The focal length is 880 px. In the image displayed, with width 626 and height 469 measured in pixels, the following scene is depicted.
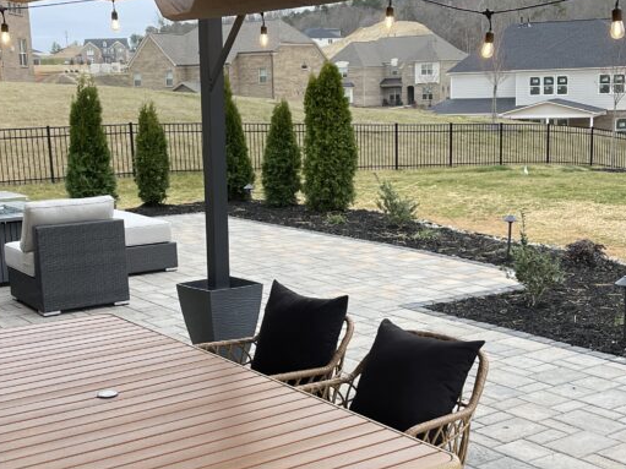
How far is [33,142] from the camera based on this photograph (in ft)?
78.6

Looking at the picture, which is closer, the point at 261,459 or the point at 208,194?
the point at 261,459

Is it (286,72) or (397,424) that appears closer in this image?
(397,424)

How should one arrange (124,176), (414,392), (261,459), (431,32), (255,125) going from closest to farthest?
(261,459) → (414,392) → (124,176) → (255,125) → (431,32)

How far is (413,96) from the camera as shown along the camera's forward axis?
161 feet

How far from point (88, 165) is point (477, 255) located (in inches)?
247

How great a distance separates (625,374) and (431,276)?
125 inches

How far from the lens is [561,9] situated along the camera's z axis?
42.9 meters

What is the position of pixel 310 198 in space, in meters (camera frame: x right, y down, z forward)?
(-0.04, -0.51, 12.80)

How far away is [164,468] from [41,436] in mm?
522

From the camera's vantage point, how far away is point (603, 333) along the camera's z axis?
6568 mm

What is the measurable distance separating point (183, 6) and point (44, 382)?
199 cm

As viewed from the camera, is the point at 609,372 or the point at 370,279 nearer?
the point at 609,372

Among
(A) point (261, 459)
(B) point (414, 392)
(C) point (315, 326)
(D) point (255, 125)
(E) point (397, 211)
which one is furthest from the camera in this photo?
(D) point (255, 125)

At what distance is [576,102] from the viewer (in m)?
36.2

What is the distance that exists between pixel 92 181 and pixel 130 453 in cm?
1089

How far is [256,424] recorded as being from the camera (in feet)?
9.64

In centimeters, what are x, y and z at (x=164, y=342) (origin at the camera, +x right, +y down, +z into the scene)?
(-68, 50, 403)

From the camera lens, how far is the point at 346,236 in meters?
11.1

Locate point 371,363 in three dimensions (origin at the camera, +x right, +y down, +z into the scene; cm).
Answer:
(24, 52, 353)

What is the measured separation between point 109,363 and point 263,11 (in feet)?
6.05

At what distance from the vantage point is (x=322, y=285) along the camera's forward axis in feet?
27.3

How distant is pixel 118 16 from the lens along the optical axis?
5.93 meters
